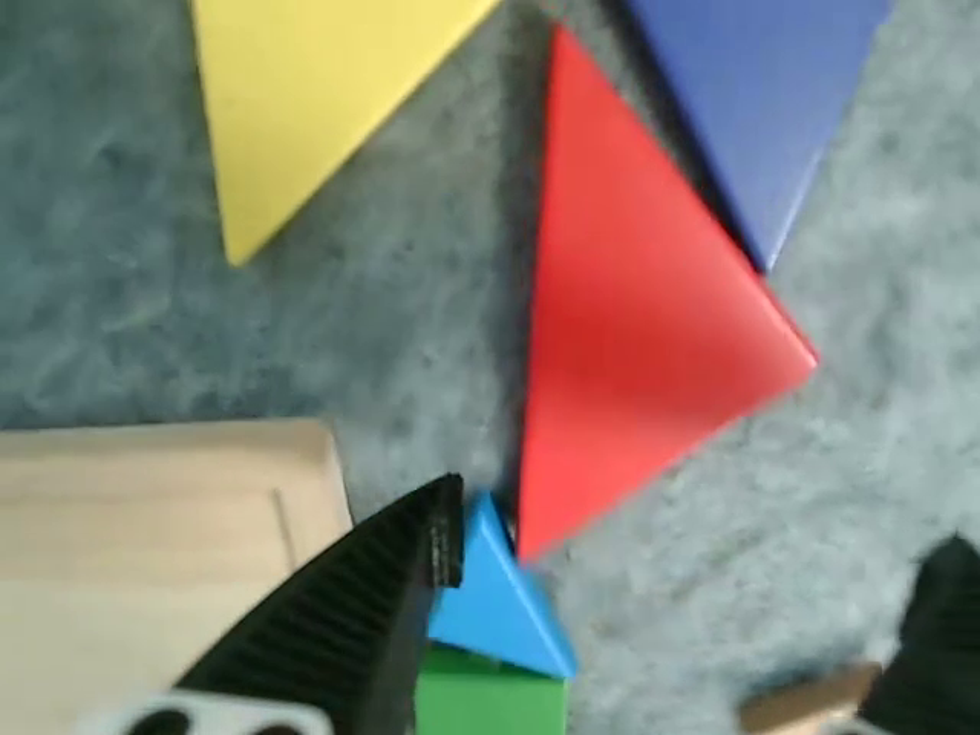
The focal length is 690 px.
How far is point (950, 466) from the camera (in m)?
0.136
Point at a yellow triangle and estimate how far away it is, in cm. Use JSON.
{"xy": [300, 75], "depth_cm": 9.5}
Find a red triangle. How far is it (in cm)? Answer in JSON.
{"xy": [662, 340], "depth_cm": 11.4}
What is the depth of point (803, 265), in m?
0.117
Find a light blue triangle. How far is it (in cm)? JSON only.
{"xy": [498, 616], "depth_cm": 14.2}
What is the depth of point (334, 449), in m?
0.132
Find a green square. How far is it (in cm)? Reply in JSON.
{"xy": [475, 695], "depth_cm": 15.6}
